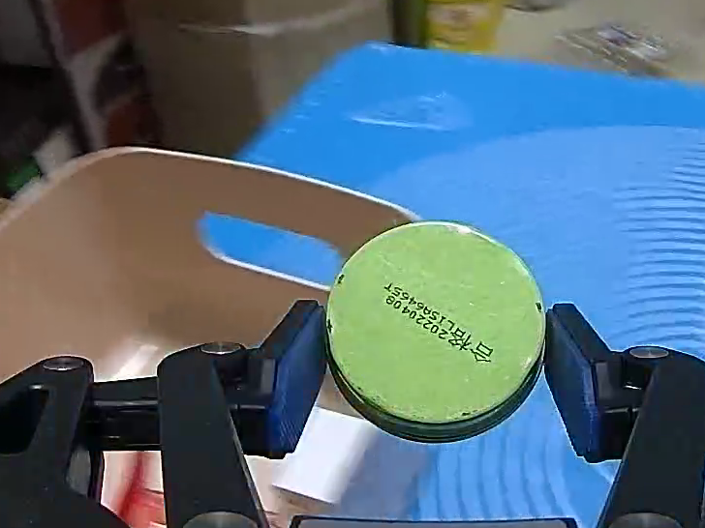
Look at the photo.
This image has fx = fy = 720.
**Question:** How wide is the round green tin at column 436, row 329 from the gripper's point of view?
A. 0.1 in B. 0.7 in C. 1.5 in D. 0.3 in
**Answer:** C

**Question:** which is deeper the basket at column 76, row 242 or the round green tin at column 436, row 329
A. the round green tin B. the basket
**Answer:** B

